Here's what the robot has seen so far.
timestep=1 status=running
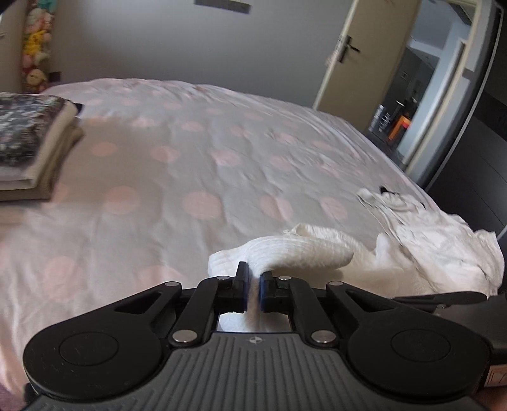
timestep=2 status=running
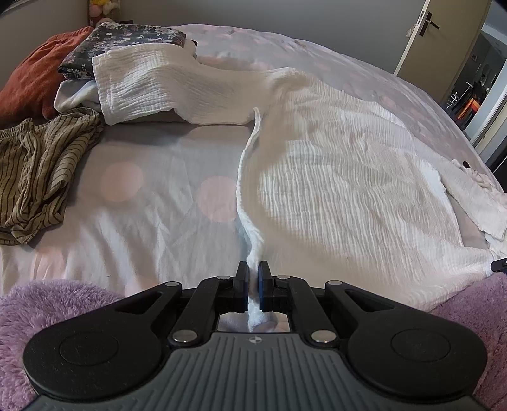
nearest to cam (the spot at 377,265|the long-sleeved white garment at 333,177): spot at 377,265
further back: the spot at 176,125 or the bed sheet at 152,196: spot at 176,125
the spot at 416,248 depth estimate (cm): 32.5
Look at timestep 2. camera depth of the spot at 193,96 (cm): 36.1
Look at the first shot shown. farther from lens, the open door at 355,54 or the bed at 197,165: open door
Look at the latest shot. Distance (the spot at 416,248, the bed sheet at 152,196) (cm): 41.7
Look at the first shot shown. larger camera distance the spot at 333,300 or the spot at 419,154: spot at 419,154
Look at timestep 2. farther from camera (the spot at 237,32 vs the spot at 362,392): spot at 237,32
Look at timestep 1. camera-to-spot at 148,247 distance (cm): 32.3
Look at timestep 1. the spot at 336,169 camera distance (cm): 69.3
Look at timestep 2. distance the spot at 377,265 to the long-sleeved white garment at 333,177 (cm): 16.2
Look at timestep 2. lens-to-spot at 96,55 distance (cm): 27.5
